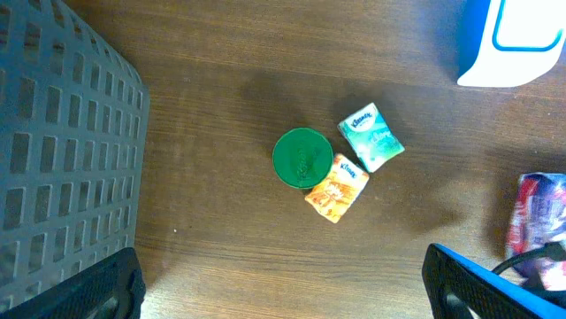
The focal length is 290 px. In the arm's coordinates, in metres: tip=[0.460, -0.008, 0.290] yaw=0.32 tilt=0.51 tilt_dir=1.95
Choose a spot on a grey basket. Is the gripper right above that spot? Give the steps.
Grey basket: pixel (75, 97)
Going straight down, the gripper lands at: (290, 195)
Offset right in the image ~ -0.182 m
Offset up in the image ~ 0.092 m
Image right, in the arm's axes = (cos(yaw), sin(yaw)) = (cos(0.32), sin(0.32)) = (0.949, 0.315)
Image up, in the arm's axes = (-sin(yaw), cos(yaw)) = (-0.315, 0.949)
Move = offset right * image right + offset up * image up = -0.182 * (0.949, 0.315) + 0.092 * (-0.315, 0.949) = (-0.202, 0.030) m
New position = tip + move = (0.460, -0.008) + (-0.202, 0.030) = (0.258, 0.022) m
Distance to move = sqrt((-0.202)**2 + 0.030**2) = 0.204 m
Lined up (within 0.02 m)? 0.204 >= 0.02, so no
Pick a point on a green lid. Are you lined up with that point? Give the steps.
Green lid: pixel (303, 155)
Going straight down, the gripper lands at: (290, 195)
Offset right in the image ~ 0.015 m
Offset up in the image ~ 0.050 m
Image right, in the arm's axes = (cos(yaw), sin(yaw)) = (cos(0.32), sin(0.32)) = (0.949, 0.315)
Image up, in the arm's axes = (-sin(yaw), cos(yaw)) = (-0.315, 0.949)
Move = offset right * image right + offset up * image up = 0.015 * (0.949, 0.315) + 0.050 * (-0.315, 0.949) = (-0.002, 0.052) m
New position = tip + move = (0.460, -0.008) + (-0.002, 0.052) = (0.458, 0.044) m
Distance to move = sqrt((-0.002)**2 + 0.052**2) = 0.052 m
Lined up (within 0.02 m)? 0.052 >= 0.02, so no
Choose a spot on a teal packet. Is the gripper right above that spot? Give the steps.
Teal packet: pixel (364, 128)
Going straight down, the gripper lands at: (290, 195)
Offset right in the image ~ 0.094 m
Offset up in the image ~ 0.087 m
Image right, in the arm's axes = (cos(yaw), sin(yaw)) = (cos(0.32), sin(0.32)) = (0.949, 0.315)
Image up, in the arm's axes = (-sin(yaw), cos(yaw)) = (-0.315, 0.949)
Move = offset right * image right + offset up * image up = 0.094 * (0.949, 0.315) + 0.087 * (-0.315, 0.949) = (0.062, 0.112) m
New position = tip + move = (0.460, -0.008) + (0.062, 0.112) = (0.522, 0.104) m
Distance to move = sqrt(0.062**2 + 0.112**2) = 0.128 m
Lined up (within 0.02 m)? 0.128 >= 0.02, so no
